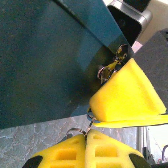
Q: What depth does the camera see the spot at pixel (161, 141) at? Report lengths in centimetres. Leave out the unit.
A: 67
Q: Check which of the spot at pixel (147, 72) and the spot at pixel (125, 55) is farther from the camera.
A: spot at pixel (125, 55)
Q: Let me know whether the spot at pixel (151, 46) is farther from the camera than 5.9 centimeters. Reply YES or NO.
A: YES.
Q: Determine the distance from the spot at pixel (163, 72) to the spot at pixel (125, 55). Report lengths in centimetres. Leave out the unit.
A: 3
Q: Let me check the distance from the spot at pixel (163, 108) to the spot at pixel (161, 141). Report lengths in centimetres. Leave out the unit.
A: 73
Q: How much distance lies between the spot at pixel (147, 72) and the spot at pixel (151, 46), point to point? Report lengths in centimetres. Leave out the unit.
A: 2
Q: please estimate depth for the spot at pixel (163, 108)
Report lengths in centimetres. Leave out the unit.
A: 7
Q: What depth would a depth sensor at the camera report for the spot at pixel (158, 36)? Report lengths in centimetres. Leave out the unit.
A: 9
